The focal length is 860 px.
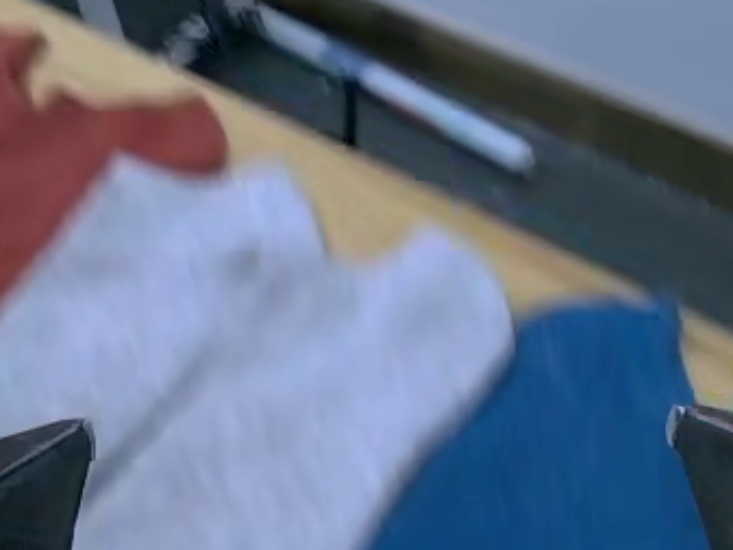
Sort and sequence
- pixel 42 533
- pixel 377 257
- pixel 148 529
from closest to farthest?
pixel 42 533 → pixel 148 529 → pixel 377 257

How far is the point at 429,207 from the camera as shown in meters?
0.372

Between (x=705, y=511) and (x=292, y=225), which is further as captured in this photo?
(x=292, y=225)

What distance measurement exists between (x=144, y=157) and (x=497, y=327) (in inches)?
7.09

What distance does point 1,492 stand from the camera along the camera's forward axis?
0.240ft

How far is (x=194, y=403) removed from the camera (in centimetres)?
29.7

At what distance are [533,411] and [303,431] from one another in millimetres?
77

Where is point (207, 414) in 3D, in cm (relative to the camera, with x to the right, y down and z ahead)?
(-5.5, 4.9, 29.3)

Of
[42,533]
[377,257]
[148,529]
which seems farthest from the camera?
[377,257]

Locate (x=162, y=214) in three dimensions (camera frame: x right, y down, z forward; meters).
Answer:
(-0.087, -0.026, 0.363)

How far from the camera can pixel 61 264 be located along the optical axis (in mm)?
339

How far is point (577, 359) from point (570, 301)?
0.031 m

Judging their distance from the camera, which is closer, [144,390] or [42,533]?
[42,533]

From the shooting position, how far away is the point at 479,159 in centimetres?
121.6

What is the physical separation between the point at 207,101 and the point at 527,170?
0.842 m

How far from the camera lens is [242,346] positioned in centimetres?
31.3

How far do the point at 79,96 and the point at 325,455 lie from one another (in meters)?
0.243

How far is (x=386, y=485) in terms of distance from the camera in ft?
0.886

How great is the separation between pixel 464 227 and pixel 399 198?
0.032m

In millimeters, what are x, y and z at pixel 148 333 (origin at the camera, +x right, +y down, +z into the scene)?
(-82, 22, 317)

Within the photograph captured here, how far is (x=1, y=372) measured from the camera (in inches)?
12.08

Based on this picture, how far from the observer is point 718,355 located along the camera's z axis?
11.95 inches

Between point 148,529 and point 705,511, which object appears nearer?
point 705,511
